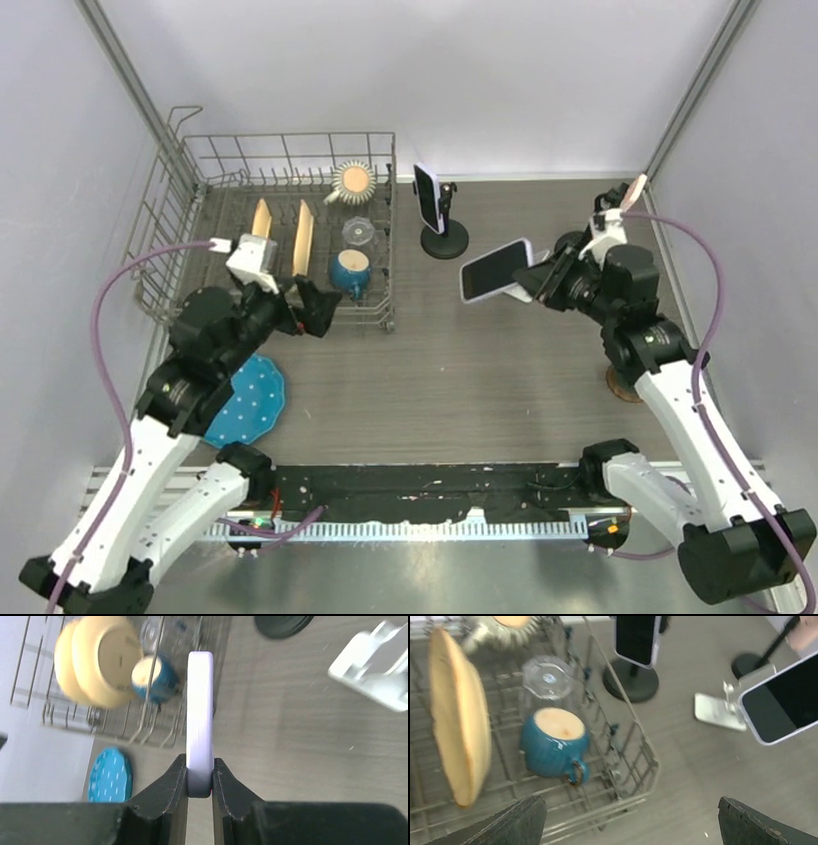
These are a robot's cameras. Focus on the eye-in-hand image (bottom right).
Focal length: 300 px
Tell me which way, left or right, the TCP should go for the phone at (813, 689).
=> right
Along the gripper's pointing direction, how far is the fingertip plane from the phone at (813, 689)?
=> 201 millimeters
